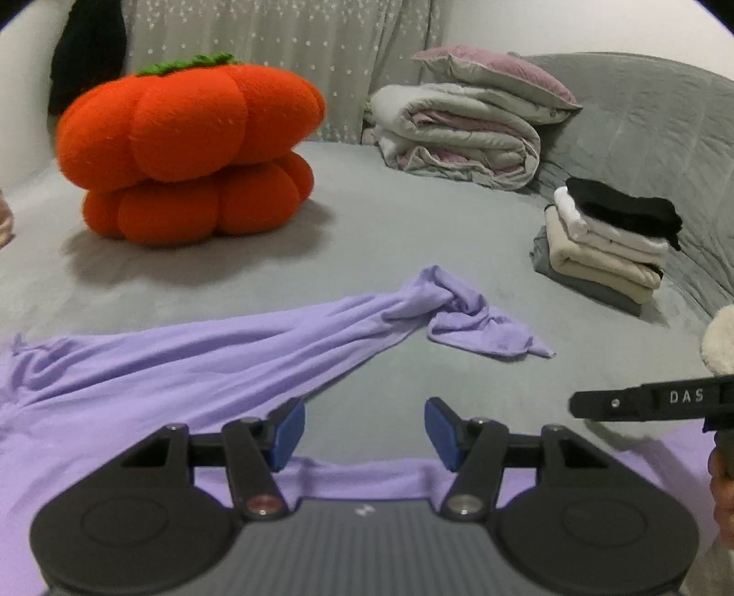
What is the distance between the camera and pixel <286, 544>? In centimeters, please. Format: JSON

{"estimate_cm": 4.9}

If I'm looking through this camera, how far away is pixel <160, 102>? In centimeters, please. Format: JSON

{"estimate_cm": 23.7}

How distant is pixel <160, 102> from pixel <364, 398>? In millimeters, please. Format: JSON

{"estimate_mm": 332}

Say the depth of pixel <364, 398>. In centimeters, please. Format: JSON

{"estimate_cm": 23.6}

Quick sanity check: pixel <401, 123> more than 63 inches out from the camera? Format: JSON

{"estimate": false}

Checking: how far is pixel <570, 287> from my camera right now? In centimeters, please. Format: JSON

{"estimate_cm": 46.2}

